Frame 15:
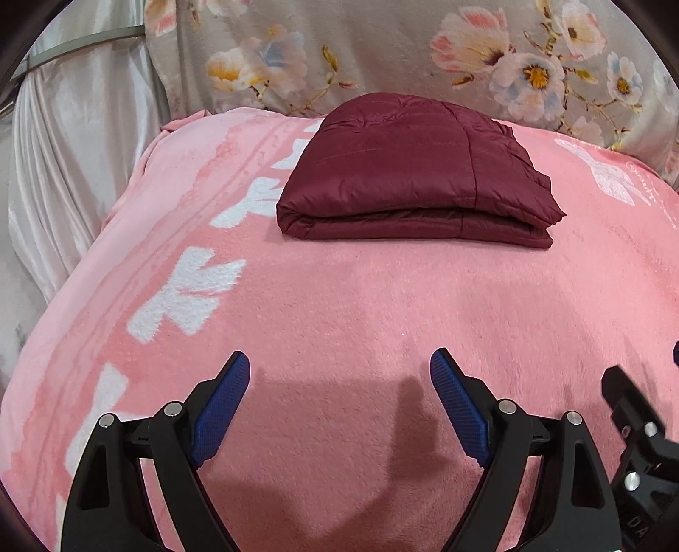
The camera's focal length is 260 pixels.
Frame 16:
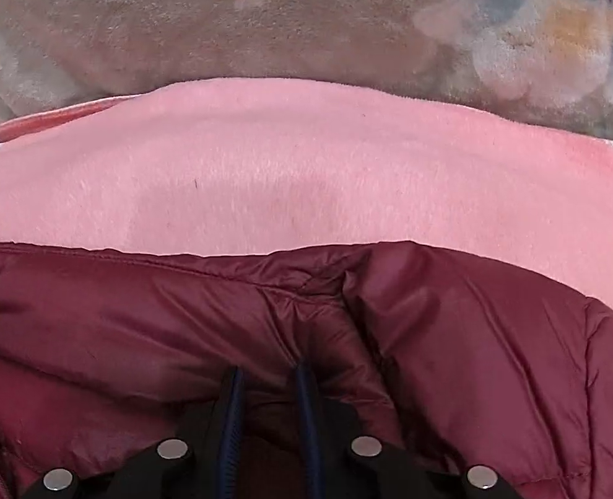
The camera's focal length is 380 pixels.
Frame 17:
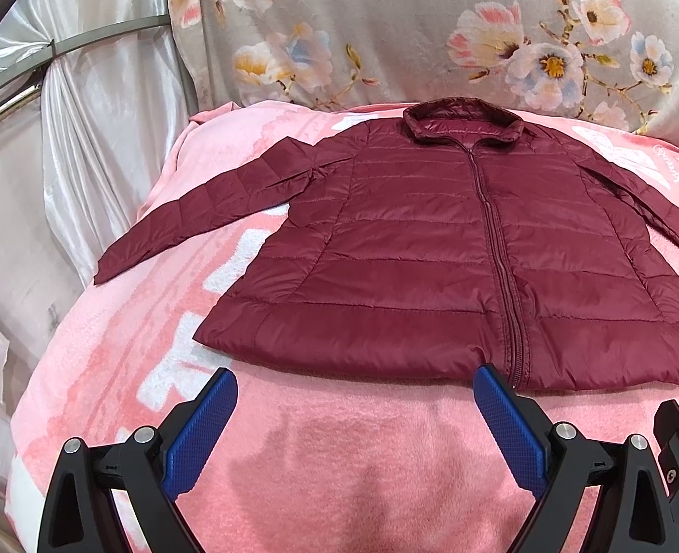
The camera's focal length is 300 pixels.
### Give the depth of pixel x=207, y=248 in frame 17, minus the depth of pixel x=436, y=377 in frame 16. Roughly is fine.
11 inches

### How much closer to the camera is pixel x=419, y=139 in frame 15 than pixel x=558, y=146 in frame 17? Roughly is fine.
7 inches

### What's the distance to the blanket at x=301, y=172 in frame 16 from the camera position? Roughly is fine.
about 7 inches

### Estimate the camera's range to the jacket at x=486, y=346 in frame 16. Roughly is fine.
about 4 inches

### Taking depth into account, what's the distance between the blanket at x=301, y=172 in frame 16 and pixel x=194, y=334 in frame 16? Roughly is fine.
about 3 inches

